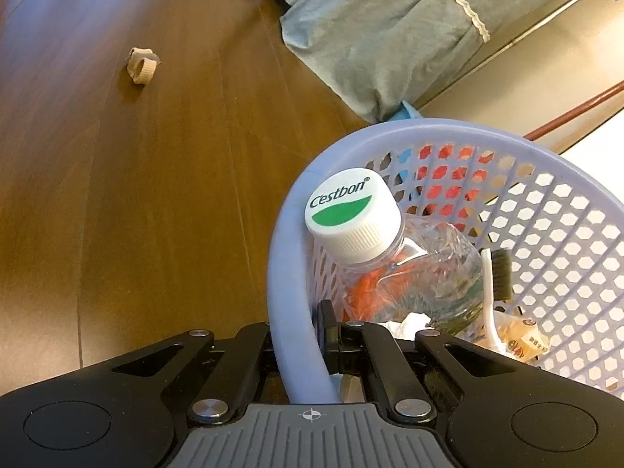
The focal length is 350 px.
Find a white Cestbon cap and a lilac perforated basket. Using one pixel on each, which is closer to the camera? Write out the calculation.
White Cestbon cap: pixel (354, 215), depth: about 11.2 cm
Lilac perforated basket: pixel (590, 275), depth: about 17.9 cm
Depths: 11.2 < 17.9
Answer: white Cestbon cap
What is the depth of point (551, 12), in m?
0.577
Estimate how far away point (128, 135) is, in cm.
27.1
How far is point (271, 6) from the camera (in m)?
0.800
